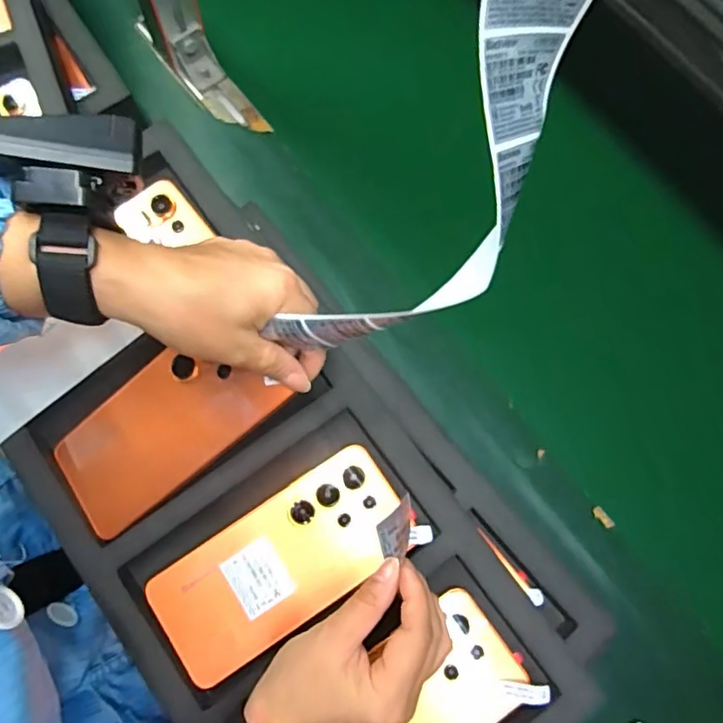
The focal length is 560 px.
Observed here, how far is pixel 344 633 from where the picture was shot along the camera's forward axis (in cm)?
29.0

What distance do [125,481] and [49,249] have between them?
0.167 meters

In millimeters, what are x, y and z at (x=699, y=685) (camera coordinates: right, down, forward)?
(288, 278, 482)

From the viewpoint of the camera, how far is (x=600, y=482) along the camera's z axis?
0.525 meters

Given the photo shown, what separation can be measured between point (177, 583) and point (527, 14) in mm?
350

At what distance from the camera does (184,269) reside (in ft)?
0.886

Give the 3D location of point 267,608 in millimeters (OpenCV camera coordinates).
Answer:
(-60, 157, 345)

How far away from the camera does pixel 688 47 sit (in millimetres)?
624

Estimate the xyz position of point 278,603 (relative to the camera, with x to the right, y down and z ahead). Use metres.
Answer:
(-0.053, 0.154, 0.346)

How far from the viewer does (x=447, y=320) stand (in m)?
0.544

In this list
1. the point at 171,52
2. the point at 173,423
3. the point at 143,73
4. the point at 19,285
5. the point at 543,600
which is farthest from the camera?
the point at 143,73

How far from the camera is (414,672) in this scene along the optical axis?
27.5 centimetres

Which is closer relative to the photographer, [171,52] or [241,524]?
[241,524]

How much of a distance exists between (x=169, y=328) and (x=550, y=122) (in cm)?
41.1

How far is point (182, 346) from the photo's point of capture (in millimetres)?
276

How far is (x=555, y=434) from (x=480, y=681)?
231 mm

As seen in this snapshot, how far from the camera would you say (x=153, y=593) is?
0.348 meters

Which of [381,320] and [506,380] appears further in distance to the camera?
[506,380]

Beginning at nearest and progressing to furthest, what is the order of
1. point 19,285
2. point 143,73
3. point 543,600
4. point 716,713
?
point 19,285
point 543,600
point 716,713
point 143,73

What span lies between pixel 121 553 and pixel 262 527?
0.090 meters

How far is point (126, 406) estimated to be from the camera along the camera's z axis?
14.15 inches

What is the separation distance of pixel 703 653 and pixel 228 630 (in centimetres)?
41.1

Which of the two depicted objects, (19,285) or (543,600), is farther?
(543,600)
